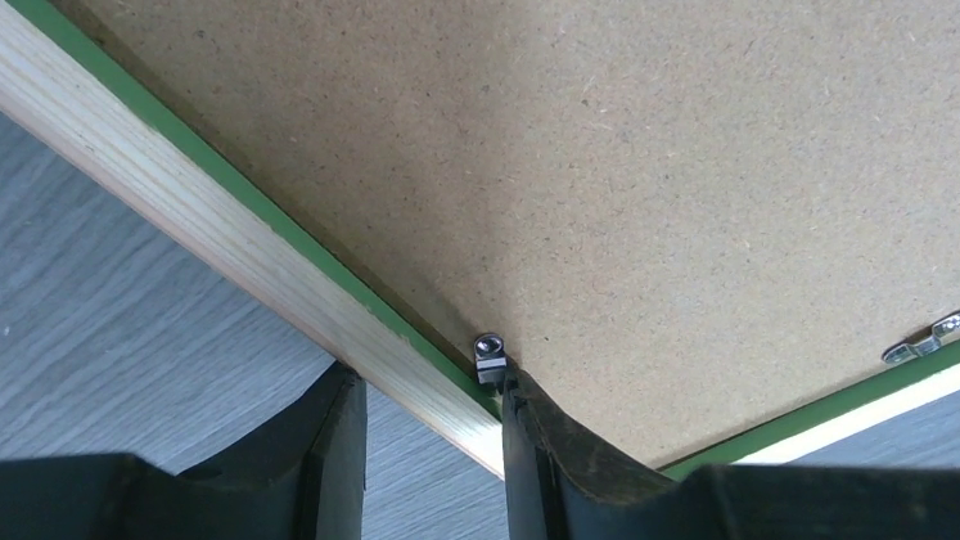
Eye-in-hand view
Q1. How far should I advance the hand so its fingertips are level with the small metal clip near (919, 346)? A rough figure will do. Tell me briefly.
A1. 2 centimetres or so.

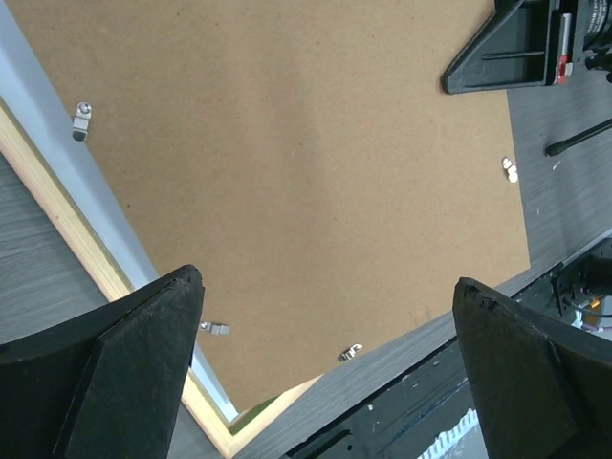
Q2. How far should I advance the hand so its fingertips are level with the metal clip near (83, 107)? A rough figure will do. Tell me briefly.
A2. 13 centimetres or so.

